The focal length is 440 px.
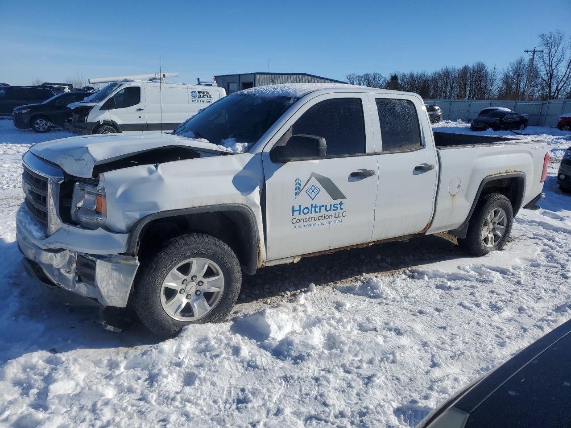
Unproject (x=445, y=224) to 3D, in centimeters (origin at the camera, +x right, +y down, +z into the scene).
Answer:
(180, 12, 495)

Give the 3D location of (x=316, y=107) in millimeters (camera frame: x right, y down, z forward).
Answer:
(277, -950, 3945)

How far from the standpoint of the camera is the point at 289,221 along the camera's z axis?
3750 mm

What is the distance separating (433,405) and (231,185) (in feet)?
6.72

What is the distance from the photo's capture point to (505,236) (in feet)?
18.6

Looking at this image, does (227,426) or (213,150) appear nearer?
(227,426)

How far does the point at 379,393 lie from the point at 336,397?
288 millimetres

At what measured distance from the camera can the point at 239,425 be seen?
2.55 m

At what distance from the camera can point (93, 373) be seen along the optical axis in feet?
9.73

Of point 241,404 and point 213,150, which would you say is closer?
point 241,404

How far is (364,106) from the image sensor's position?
4203mm

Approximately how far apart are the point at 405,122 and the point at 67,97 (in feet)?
59.0

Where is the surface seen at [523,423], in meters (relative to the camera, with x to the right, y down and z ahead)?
(0.86, 0.76, 1.59)

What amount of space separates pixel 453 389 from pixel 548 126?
125 feet

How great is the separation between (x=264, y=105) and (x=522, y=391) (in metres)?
3.12

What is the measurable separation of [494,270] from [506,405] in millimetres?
3705

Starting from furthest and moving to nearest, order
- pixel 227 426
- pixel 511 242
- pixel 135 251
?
1. pixel 511 242
2. pixel 135 251
3. pixel 227 426

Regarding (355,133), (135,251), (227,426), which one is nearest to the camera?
(227,426)

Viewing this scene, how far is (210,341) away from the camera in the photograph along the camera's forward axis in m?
3.32

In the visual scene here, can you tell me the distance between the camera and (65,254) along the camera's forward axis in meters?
3.12

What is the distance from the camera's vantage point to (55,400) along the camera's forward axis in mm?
2648

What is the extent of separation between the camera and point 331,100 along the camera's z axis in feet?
13.3

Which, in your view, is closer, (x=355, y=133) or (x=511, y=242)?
(x=355, y=133)
